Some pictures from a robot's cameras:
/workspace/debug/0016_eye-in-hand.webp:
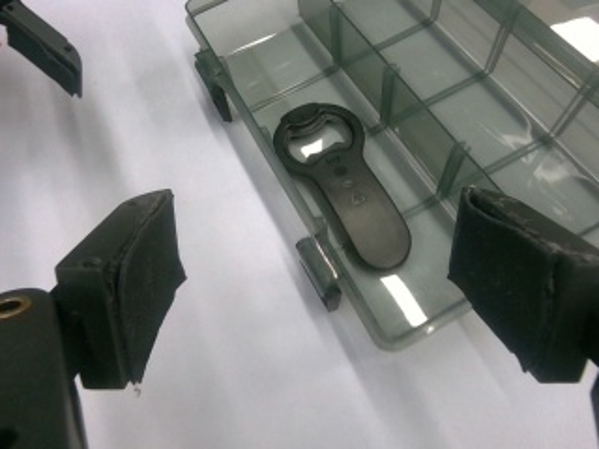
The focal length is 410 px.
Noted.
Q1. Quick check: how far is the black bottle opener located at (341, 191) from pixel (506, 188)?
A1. 7.7 cm

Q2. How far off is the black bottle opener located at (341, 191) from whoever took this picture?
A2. 19.1 cm

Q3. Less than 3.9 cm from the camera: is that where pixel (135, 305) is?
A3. no

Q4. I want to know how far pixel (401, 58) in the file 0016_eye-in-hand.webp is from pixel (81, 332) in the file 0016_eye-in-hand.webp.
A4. 22.1 cm

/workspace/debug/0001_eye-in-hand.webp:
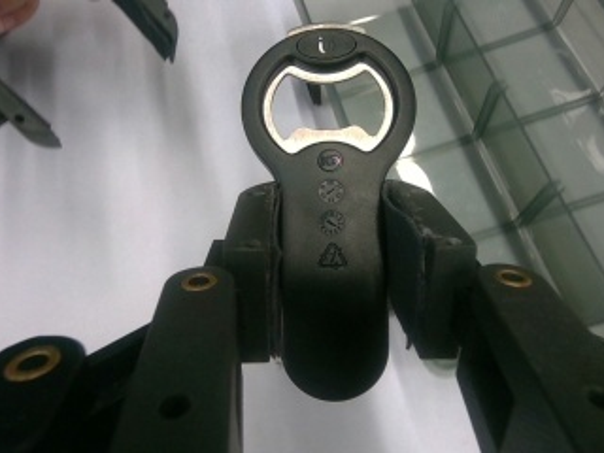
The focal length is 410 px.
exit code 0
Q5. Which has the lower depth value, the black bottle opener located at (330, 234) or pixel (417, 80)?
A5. the black bottle opener located at (330, 234)

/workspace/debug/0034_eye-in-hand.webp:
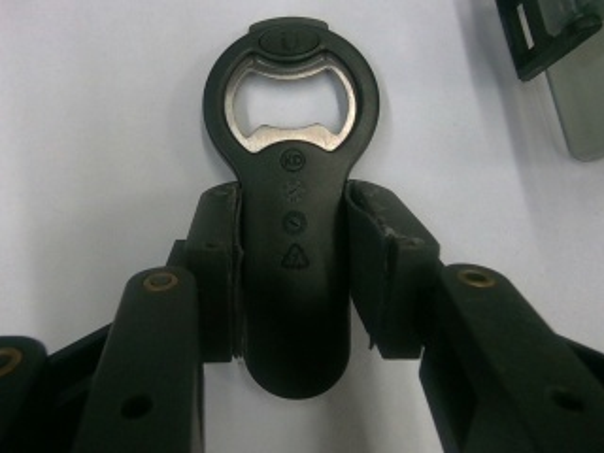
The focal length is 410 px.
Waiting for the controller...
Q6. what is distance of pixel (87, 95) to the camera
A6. 11.2 cm

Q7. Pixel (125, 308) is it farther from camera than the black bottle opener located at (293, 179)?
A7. no

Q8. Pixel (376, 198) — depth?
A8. 8.8 cm

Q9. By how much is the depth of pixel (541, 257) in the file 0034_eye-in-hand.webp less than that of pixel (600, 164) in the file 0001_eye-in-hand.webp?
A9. 7.6 cm

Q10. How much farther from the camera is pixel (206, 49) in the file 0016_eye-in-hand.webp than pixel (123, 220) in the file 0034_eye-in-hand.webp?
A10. 9.5 cm

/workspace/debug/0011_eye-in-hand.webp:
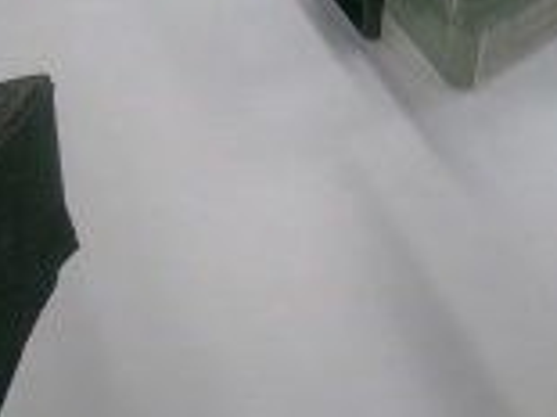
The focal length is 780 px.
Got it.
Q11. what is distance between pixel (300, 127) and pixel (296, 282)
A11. 4.0 cm

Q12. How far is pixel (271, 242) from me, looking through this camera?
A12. 18.6 cm

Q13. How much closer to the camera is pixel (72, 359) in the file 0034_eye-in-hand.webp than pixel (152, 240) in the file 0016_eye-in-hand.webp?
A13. 2.2 cm

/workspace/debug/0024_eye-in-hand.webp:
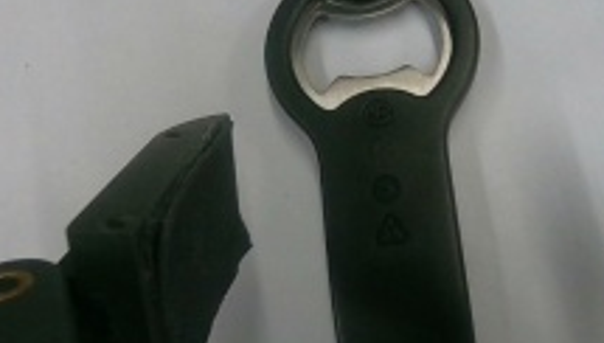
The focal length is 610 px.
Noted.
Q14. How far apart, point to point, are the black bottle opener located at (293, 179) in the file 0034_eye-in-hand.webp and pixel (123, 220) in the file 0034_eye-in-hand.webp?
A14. 5.1 cm

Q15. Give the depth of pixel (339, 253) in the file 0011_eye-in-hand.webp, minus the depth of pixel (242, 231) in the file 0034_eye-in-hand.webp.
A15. 9.5 cm

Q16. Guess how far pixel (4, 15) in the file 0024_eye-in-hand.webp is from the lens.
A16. 16.1 cm

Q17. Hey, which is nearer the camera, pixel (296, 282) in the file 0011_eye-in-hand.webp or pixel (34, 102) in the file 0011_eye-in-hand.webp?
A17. pixel (34, 102) in the file 0011_eye-in-hand.webp

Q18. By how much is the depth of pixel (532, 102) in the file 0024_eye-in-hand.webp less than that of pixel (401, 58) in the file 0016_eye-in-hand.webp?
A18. 10.9 cm

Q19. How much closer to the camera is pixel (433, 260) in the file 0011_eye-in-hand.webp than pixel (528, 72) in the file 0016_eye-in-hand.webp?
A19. 3.5 cm

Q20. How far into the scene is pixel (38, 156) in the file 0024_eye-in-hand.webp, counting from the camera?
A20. 15.0 cm

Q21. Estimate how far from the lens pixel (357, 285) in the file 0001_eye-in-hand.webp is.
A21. 8.4 cm

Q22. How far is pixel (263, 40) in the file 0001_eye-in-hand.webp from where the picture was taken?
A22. 25.3 cm

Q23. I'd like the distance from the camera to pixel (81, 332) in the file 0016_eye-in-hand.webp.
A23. 6.9 cm

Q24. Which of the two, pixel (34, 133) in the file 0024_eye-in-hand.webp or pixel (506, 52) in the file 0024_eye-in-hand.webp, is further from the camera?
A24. pixel (34, 133) in the file 0024_eye-in-hand.webp

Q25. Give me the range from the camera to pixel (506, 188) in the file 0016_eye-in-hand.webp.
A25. 19.4 cm

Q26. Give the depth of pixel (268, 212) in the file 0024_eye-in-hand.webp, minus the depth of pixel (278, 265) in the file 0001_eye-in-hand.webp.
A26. 4.7 cm

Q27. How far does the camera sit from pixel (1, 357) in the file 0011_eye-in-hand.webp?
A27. 8.2 cm

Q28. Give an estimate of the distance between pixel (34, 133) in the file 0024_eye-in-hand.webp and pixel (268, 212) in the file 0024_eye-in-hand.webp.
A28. 6.0 cm

